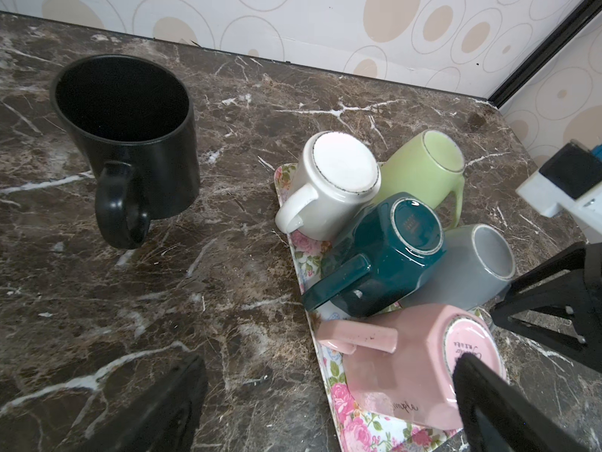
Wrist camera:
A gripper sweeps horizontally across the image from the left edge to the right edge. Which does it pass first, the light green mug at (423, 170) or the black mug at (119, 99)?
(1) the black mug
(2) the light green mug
1
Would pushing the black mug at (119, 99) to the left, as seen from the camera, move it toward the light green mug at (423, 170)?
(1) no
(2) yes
1
